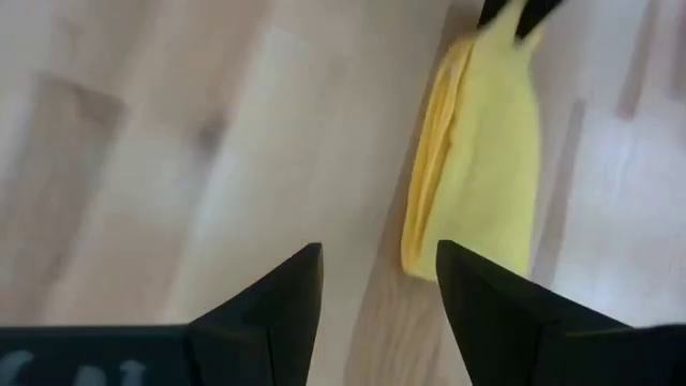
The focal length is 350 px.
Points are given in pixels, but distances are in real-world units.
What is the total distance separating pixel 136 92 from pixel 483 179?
6.68 inches

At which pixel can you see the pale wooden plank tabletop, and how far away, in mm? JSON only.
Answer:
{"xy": [161, 139], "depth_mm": 153}

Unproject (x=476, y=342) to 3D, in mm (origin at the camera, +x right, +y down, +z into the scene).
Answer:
(30, 34, 80)

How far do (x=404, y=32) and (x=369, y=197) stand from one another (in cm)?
8.8

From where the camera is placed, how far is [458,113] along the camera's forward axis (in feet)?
0.57

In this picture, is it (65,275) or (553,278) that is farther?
(553,278)

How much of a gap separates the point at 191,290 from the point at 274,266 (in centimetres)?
3.8

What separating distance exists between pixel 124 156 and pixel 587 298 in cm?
25.0

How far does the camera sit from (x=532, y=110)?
0.19 m

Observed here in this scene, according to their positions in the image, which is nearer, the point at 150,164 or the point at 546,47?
the point at 150,164

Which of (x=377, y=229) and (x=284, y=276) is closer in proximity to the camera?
(x=284, y=276)

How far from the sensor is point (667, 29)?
0.21 metres

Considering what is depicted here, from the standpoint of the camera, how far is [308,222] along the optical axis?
16.6 centimetres

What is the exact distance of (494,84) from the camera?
0.18 m

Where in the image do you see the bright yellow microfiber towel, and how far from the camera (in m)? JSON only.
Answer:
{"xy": [483, 161], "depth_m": 0.178}

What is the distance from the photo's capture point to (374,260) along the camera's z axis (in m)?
0.17

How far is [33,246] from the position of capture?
5.59 inches

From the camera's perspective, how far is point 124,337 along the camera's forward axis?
0.04m

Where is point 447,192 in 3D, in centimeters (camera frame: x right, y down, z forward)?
(5.1, -0.2, 17.3)
